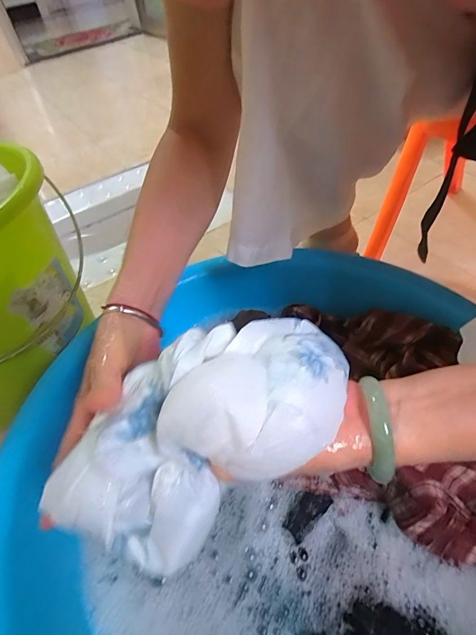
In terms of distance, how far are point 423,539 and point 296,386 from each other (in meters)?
0.235

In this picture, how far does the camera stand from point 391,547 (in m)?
0.320

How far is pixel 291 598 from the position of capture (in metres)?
0.308

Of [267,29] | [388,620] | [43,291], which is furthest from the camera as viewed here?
[43,291]

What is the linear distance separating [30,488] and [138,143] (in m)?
1.188

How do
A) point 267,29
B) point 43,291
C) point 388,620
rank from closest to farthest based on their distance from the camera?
point 267,29 < point 388,620 < point 43,291

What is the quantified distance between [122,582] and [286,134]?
43.2 cm

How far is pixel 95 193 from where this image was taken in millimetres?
991

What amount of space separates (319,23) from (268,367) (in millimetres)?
230

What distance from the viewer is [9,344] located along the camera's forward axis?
0.409 meters

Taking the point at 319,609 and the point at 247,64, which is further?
the point at 319,609

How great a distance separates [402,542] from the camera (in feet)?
1.041

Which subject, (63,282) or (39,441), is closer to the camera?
(39,441)

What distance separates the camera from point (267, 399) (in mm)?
192

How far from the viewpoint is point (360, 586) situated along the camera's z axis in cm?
30.7

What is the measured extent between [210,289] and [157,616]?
339mm

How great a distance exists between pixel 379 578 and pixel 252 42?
436 millimetres

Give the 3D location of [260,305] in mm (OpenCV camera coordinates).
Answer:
(31, -16, 491)

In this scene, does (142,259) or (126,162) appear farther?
(126,162)

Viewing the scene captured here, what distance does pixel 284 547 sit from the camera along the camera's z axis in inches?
12.98

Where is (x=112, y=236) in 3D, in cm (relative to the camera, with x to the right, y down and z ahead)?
(-34.3, -22.1, 97.5)

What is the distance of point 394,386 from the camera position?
23.6cm

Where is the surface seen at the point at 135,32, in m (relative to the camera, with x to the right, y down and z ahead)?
(-0.609, -1.684, 2.109)
